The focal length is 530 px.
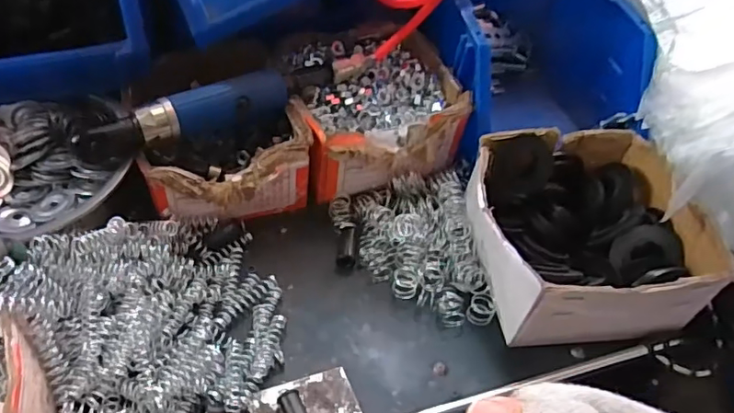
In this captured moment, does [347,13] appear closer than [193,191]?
No

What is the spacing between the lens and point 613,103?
52.2 cm

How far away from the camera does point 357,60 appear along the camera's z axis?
0.486 metres

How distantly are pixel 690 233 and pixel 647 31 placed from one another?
0.579 feet

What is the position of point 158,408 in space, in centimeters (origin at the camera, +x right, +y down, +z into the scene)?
(-13.5, 13.2, 31.7)

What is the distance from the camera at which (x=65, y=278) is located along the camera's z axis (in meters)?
0.330

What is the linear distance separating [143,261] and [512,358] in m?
0.281

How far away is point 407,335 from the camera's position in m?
0.404

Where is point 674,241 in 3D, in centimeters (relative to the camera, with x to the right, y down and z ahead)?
(21.6, 2.8, 42.7)

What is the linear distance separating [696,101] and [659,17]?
0.286 feet

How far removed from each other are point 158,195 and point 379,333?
20.1 centimetres

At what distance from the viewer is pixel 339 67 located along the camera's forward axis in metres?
0.478

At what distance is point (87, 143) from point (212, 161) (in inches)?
4.31

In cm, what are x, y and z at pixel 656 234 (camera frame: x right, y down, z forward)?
(20.6, 2.3, 43.1)

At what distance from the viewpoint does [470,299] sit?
0.412 meters

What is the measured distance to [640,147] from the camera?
468 millimetres

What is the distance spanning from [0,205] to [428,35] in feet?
1.333

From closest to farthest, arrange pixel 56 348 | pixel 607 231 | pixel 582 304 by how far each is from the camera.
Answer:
pixel 56 348 < pixel 582 304 < pixel 607 231

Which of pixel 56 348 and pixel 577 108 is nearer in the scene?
pixel 56 348

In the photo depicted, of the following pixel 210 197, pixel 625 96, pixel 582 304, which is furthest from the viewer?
pixel 625 96

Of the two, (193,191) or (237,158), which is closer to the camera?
(193,191)

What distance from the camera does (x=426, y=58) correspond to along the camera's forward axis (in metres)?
0.529

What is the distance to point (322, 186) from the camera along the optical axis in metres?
0.467
